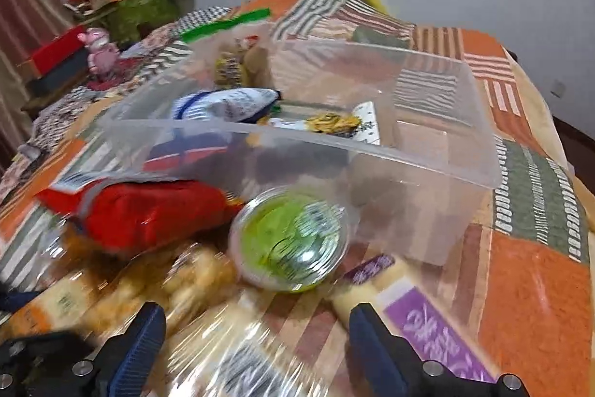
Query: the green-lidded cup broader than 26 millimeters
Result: yes
